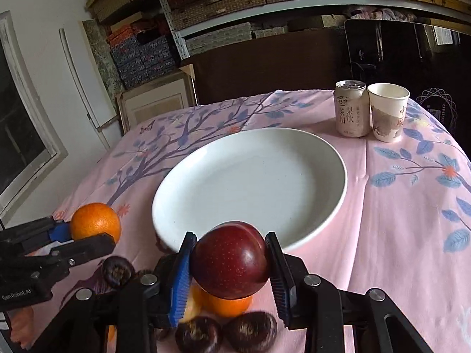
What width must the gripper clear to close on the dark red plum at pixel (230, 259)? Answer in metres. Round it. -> That'd be about 0.03 metres.
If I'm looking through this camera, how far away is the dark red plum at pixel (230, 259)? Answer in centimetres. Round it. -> Approximately 9 centimetres.
